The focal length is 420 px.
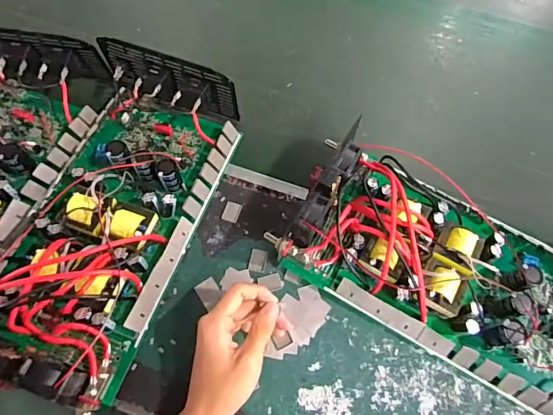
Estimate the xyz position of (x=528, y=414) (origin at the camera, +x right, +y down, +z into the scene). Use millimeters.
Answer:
(251, 203, 423)

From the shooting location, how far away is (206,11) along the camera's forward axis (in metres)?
0.69

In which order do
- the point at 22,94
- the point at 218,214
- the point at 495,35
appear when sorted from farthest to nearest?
the point at 495,35, the point at 22,94, the point at 218,214

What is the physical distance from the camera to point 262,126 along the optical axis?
57.9cm

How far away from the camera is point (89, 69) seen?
0.58 meters

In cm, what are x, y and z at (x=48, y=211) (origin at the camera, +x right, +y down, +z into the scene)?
(-25.1, 0.2, 48.2)

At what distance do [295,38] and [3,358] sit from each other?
56.4 centimetres

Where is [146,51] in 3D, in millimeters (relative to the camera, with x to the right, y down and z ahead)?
(-159, -195, 516)

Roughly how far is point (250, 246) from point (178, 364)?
14.2 cm

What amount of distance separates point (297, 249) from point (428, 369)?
18.2cm

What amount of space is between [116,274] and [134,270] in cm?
2.3

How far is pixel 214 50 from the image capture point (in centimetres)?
69.8

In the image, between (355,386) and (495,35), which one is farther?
(495,35)

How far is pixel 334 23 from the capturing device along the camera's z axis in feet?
2.11

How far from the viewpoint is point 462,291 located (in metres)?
0.44

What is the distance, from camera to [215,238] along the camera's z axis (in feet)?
1.65

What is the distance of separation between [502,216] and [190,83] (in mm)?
424

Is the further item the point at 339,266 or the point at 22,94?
the point at 22,94

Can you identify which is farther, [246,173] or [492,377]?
[246,173]

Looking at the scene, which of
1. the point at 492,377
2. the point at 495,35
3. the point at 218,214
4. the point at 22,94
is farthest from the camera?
the point at 495,35

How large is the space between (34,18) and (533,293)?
787 mm

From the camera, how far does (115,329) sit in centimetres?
45.0

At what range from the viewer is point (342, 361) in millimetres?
445
